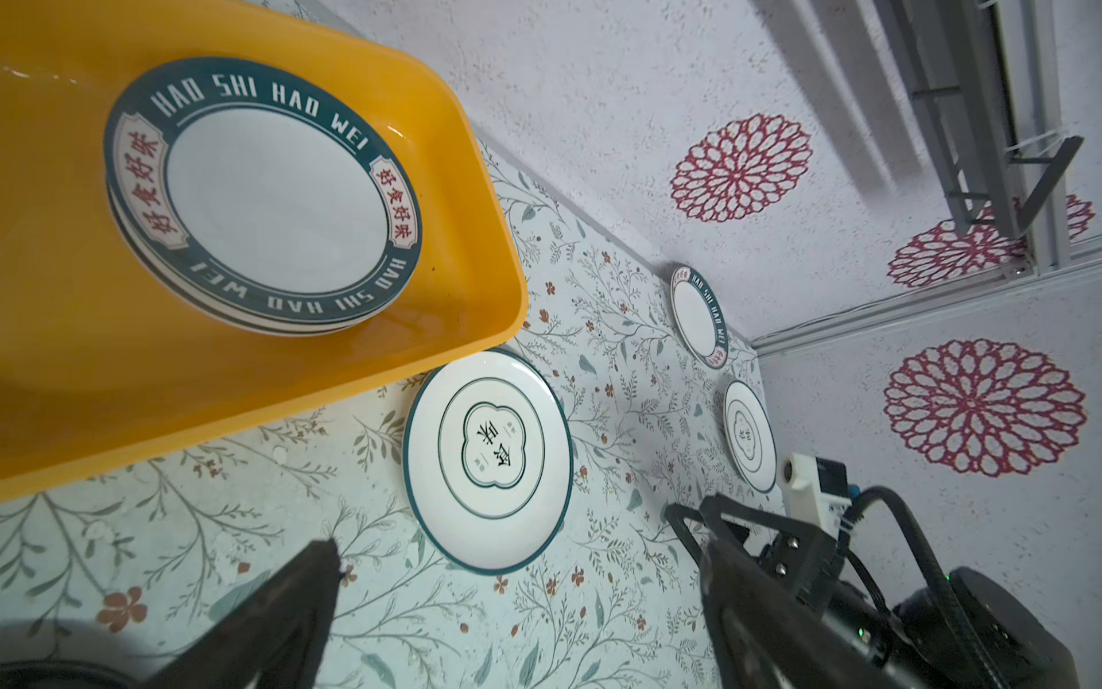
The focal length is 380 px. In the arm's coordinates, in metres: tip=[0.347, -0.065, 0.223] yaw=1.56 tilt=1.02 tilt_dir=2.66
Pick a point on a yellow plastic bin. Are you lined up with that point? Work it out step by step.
Yellow plastic bin: pixel (128, 379)
Going straight down, the gripper lands at: (314, 533)
Error right in the picture ≈ -0.113 m
Error up in the picture ≈ 0.078 m
Picture right, in the arm's axes = (cos(yaw), sin(yaw)) = (cos(1.56), sin(1.56)) = (0.011, 1.000)
Picture up, in the arm's axes = (-sin(yaw), cos(yaw)) = (-1.000, 0.011)
Move = error right × picture right + error up × picture up = -0.113 × (0.011, 1.000) + 0.078 × (-1.000, 0.011) = (-0.079, -0.112) m
New position = tip + move = (0.347, -0.065) + (-0.079, -0.112) = (0.268, -0.177) m
Distance to move = √((-0.079)² + (-0.112)²) = 0.137 m
Lined up (within 0.02 m)? 0.137 ≥ 0.02, so no
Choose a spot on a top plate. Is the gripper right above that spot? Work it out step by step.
Top plate: pixel (262, 190)
Going straight down, the gripper lands at: (314, 533)
Error right in the picture ≈ -0.077 m
Error up in the picture ≈ 0.196 m
Picture right, in the arm's axes = (cos(yaw), sin(yaw)) = (cos(1.56), sin(1.56)) = (0.011, 1.000)
Picture up, in the arm's axes = (-sin(yaw), cos(yaw)) = (-1.000, 0.011)
Move = error right × picture right + error up × picture up = -0.077 × (0.011, 1.000) + 0.196 × (-1.000, 0.011) = (-0.197, -0.075) m
New position = tip + move = (0.347, -0.065) + (-0.197, -0.075) = (0.150, -0.140) m
Distance to move = √((-0.197)² + (-0.075)²) = 0.211 m
Lined up (within 0.02 m)? 0.211 ≥ 0.02, so no
